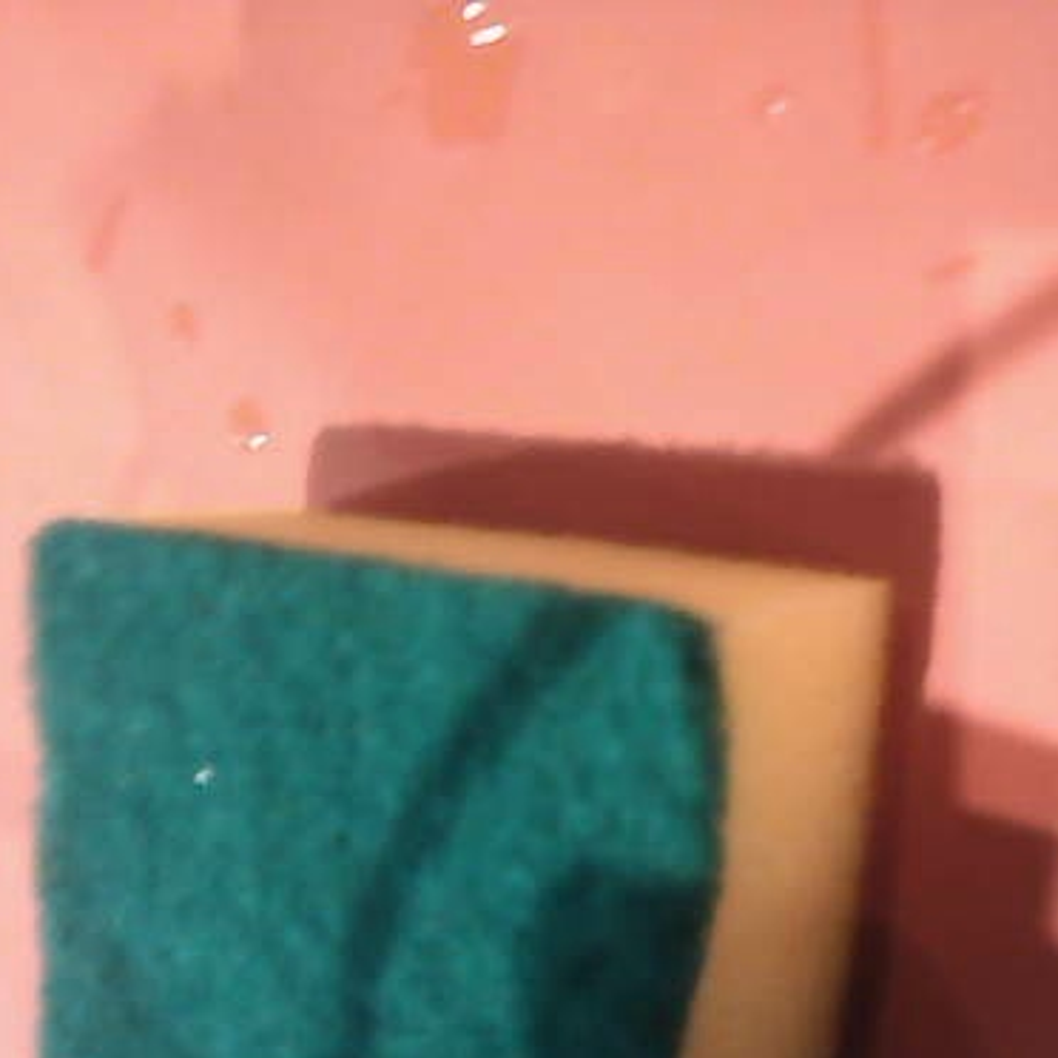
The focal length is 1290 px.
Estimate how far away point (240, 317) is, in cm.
14.3
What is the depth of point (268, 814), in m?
0.101
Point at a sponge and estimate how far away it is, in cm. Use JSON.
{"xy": [405, 911], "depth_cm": 9.4}
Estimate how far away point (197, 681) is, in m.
0.106
